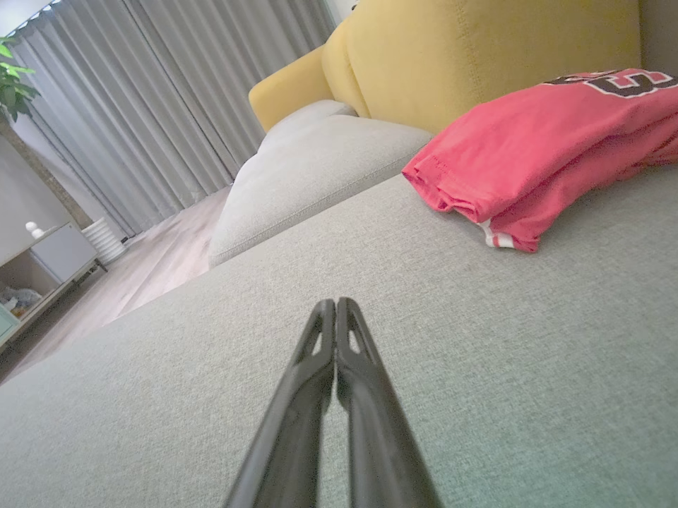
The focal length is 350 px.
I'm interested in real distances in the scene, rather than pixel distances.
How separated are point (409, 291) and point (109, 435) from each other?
254 millimetres

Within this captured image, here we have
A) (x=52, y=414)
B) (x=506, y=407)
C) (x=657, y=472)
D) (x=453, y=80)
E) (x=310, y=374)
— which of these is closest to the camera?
(x=310, y=374)

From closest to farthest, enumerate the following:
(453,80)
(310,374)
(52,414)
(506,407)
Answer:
(310,374) < (506,407) < (52,414) < (453,80)

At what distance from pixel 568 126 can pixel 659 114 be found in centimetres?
5.6

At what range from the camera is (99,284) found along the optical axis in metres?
2.59

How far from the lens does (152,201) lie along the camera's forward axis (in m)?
3.77

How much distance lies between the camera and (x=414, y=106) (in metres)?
0.89

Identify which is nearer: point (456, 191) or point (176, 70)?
point (456, 191)

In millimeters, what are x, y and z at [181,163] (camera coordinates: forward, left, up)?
(3662, 1640, 945)

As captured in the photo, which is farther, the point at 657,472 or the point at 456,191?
the point at 456,191

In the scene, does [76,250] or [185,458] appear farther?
[76,250]

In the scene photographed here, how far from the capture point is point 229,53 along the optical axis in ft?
10.93

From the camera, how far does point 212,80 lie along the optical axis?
3.40 m

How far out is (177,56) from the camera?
10.784 ft

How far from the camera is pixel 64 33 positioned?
3101 mm

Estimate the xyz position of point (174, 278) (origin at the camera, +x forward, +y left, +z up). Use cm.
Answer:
(187.7, 90.3, -13.3)

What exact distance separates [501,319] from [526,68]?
21.31 inches

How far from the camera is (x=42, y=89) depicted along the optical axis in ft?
10.66

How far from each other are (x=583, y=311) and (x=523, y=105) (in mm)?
178

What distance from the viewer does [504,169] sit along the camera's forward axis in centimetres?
24.4

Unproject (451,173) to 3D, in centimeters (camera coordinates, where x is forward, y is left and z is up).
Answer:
(28.5, -9.0, 6.4)

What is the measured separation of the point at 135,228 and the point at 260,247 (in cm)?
403.4

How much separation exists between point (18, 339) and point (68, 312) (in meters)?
0.43
